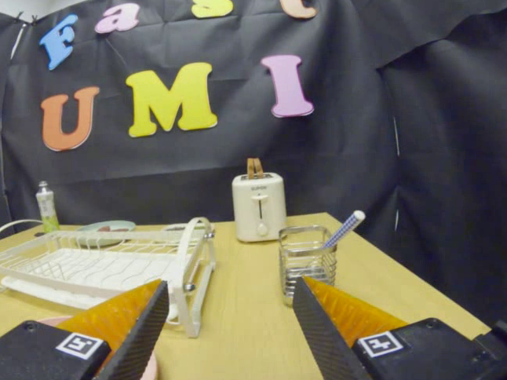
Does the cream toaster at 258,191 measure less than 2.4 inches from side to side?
no
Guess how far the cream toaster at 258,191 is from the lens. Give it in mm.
569
